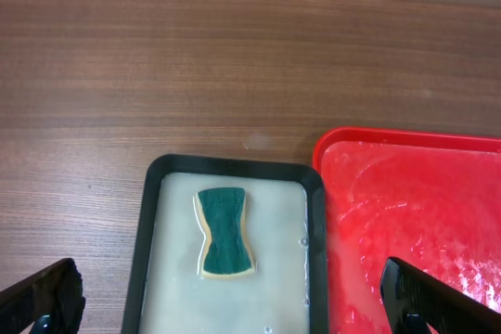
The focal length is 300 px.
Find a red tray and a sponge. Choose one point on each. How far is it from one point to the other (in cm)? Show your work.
Red tray: at (428, 189), depth ≈ 35.8 cm
Sponge: at (225, 263), depth ≈ 29.7 cm
Offset across the image ≈ 25.1 cm
Depth offset = 35.8 − 29.7 = 6.1 cm
Straight-line distance = √(offset across the image² + depth offset²) = √(25.1² + 6.1²) = 25.8 cm
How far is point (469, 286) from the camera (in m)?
0.323
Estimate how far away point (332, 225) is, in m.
0.340
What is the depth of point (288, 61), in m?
0.420
